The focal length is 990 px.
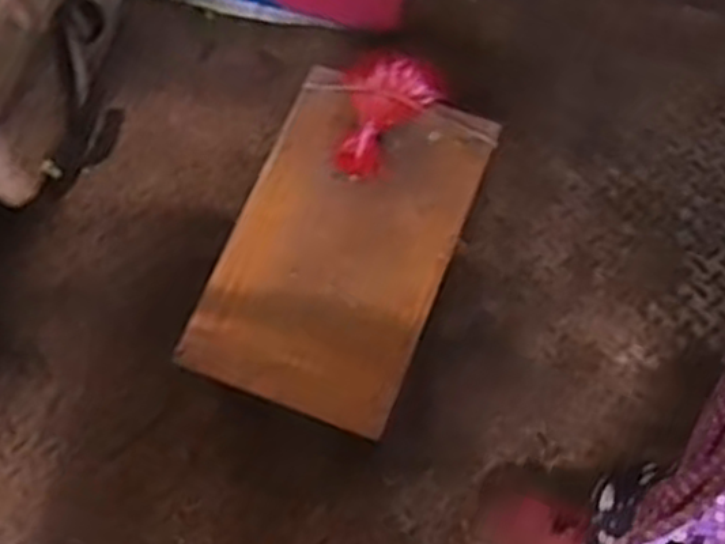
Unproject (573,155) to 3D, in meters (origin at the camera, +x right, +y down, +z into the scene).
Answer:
(0.347, -0.191, 1.620)

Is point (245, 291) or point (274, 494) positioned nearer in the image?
point (245, 291)

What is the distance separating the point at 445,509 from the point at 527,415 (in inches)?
7.17

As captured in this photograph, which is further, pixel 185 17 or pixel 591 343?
pixel 185 17

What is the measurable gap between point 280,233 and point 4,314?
46.8 cm

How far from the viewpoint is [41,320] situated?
1474 mm

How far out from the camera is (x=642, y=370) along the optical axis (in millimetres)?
1392

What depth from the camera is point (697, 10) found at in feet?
5.590

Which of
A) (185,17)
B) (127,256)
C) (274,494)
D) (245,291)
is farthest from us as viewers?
(185,17)

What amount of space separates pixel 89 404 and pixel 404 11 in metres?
0.848

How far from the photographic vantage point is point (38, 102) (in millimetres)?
1411

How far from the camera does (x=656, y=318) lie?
57.29 inches

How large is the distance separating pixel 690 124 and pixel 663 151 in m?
0.080

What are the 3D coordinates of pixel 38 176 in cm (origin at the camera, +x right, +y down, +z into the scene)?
(-47.7, -14.1, 146.5)

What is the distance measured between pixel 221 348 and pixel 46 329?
1.298 feet

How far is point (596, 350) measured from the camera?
1417 mm

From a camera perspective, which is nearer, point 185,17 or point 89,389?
point 89,389

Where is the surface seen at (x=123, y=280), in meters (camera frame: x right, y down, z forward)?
(-0.370, 0.014, 1.537)

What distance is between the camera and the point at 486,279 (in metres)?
1.509

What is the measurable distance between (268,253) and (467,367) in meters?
0.366

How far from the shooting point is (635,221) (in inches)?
60.01

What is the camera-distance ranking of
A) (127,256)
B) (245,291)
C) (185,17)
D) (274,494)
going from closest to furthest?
(245,291) → (274,494) → (127,256) → (185,17)

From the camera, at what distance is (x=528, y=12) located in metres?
1.658
